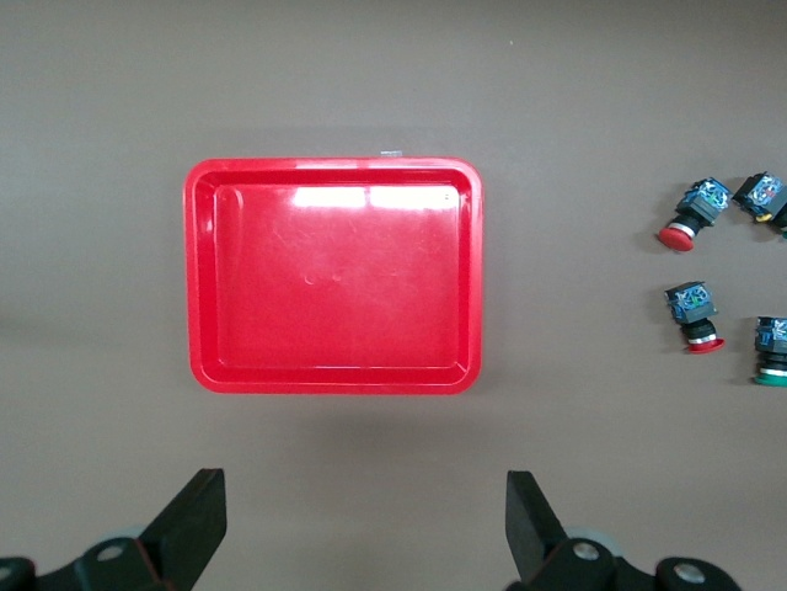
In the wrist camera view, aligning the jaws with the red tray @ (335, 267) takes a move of 6.3 cm left and 6.6 cm up.
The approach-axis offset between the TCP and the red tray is 40.0 cm.
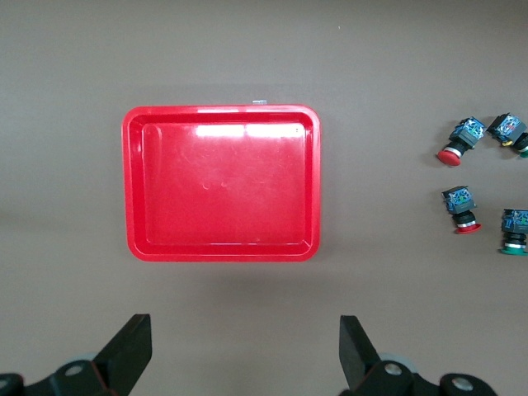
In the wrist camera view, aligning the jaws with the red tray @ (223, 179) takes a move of 6.7 cm left and 6.6 cm up.
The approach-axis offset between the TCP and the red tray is 40.7 cm.
